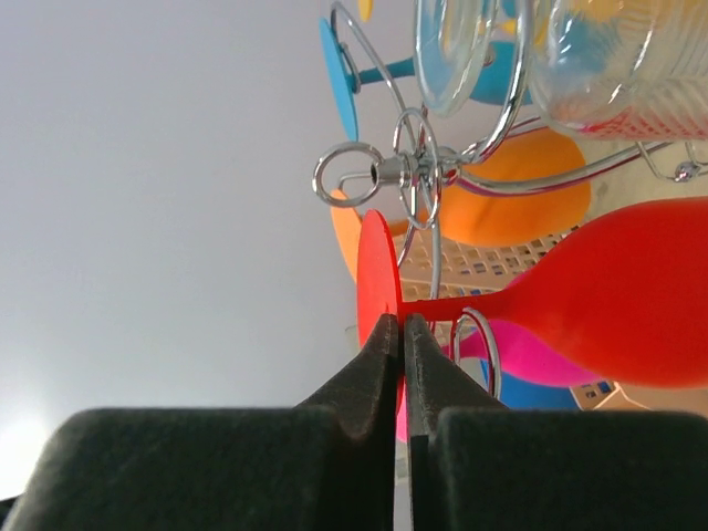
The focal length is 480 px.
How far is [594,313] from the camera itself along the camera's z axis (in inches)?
5.96

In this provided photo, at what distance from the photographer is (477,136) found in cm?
56.3

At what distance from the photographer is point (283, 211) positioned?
1.886ft

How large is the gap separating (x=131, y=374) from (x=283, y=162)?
44.9 cm

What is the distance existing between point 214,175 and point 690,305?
462mm

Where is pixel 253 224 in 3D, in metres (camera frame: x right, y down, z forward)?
(-0.115, -0.048, 0.579)

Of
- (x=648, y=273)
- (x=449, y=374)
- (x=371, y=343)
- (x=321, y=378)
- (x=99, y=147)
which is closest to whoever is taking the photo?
(x=449, y=374)

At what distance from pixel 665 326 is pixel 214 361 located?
0.730m

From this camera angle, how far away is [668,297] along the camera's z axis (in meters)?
0.147

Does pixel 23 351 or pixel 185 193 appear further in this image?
pixel 23 351

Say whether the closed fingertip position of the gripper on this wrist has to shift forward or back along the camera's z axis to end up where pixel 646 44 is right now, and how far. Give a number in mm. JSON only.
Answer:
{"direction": "back", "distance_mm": 44}

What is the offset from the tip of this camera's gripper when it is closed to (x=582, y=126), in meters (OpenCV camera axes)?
(0.048, -0.056, -0.022)

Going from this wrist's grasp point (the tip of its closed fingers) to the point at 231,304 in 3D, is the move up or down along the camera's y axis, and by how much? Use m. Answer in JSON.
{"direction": "down", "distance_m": 0.037}

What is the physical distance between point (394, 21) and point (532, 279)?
349 millimetres

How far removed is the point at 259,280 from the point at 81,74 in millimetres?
312

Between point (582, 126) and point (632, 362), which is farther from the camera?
point (632, 362)

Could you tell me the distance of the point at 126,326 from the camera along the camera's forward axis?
671 millimetres

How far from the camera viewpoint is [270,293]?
68.4 centimetres

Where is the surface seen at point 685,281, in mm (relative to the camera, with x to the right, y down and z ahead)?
(109, 5, 146)

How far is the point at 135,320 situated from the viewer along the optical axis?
0.664 metres

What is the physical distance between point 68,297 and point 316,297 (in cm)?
30.5

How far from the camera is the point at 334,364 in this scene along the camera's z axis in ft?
2.914

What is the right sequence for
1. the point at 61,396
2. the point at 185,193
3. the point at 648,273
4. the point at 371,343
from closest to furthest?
1. the point at 371,343
2. the point at 648,273
3. the point at 185,193
4. the point at 61,396

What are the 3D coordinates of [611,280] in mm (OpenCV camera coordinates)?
(86, 5, 152)

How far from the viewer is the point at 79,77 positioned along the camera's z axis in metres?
0.425

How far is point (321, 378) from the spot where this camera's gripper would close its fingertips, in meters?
0.805

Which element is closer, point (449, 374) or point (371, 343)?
point (449, 374)
